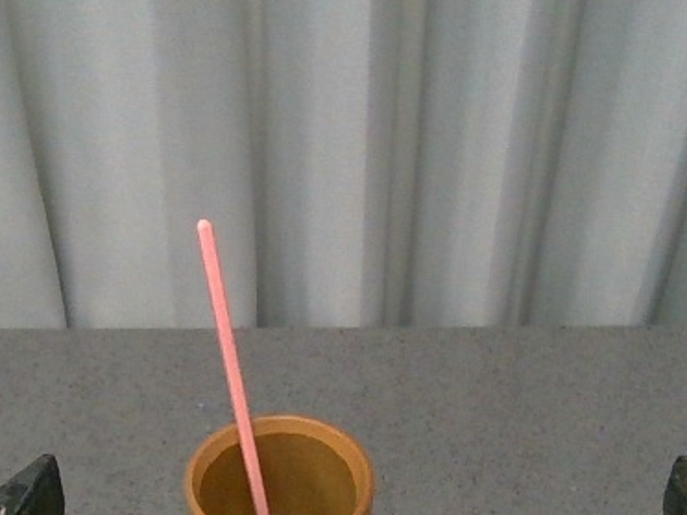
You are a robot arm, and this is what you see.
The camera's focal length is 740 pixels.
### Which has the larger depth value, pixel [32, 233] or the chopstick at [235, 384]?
Pixel [32, 233]

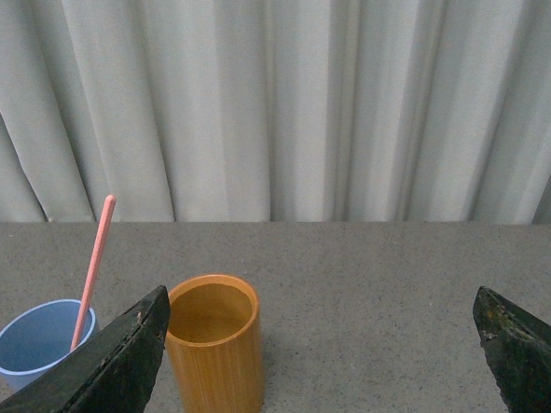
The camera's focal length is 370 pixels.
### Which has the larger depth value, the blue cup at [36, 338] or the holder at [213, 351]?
The blue cup

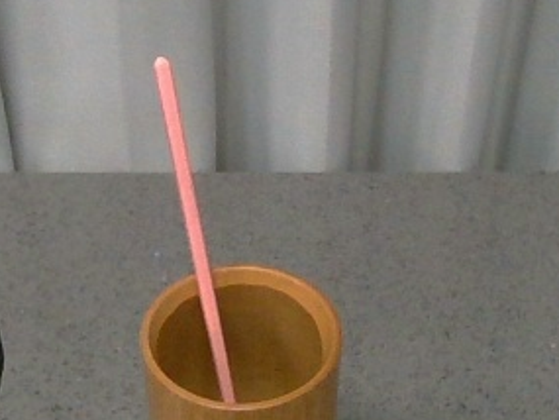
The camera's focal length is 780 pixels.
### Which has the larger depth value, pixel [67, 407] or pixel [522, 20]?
Pixel [522, 20]

